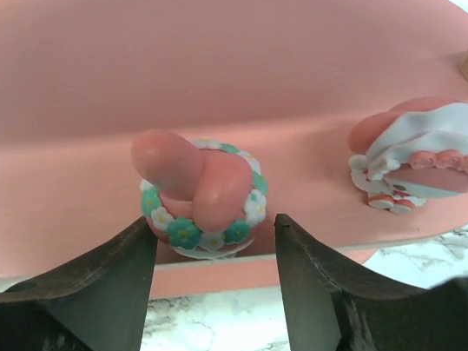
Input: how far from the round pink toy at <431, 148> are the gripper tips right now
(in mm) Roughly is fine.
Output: Around 87mm
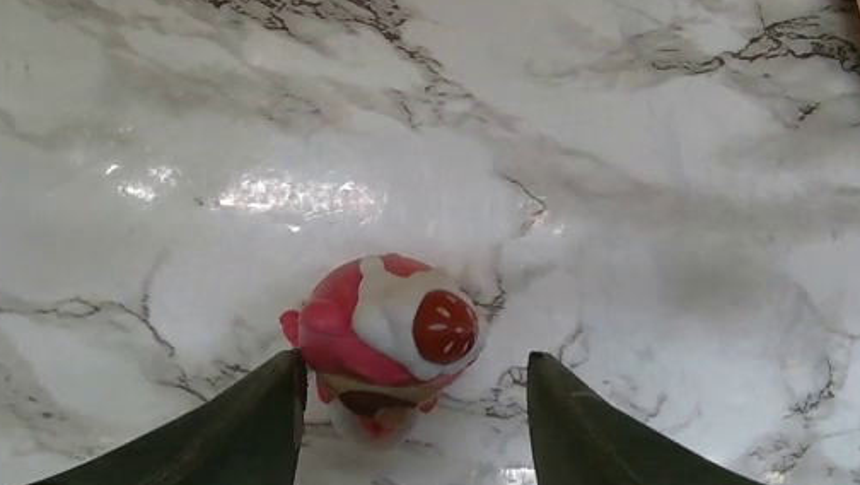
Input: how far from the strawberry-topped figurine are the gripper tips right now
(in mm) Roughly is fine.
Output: Around 18mm
